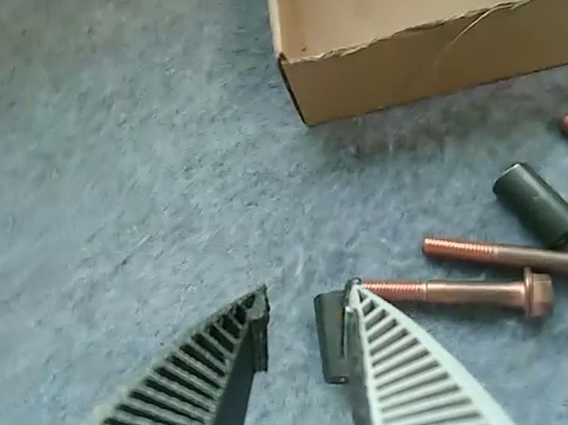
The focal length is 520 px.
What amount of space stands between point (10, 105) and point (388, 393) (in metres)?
0.33

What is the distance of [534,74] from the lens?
0.793 ft

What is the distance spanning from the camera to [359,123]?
257 millimetres

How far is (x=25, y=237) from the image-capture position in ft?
0.94

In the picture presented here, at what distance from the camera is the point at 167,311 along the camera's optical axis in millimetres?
242

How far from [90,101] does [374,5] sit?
17.7cm

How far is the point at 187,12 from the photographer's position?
1.090ft

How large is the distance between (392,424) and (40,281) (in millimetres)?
235

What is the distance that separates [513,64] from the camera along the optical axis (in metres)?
0.24

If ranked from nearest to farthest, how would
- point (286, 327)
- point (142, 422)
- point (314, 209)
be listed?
point (142, 422) < point (286, 327) < point (314, 209)

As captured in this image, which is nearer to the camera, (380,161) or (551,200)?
(551,200)

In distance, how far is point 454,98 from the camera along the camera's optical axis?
0.25 m

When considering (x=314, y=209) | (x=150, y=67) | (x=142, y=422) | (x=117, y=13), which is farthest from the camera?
(x=117, y=13)

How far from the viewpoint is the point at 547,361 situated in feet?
0.61

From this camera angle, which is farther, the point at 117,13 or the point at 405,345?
the point at 117,13

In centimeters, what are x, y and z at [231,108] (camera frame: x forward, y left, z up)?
(28.6, 2.9, 5.7)

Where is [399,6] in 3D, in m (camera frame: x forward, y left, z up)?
(0.281, -0.062, 0.111)

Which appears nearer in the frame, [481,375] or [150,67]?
[481,375]

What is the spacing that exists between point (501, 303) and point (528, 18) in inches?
4.55

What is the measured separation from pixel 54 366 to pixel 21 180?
118 mm

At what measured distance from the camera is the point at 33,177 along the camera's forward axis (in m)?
0.31

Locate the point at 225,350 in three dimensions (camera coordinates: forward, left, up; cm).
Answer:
(10.7, 1.2, -2.9)

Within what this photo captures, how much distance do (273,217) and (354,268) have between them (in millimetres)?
48
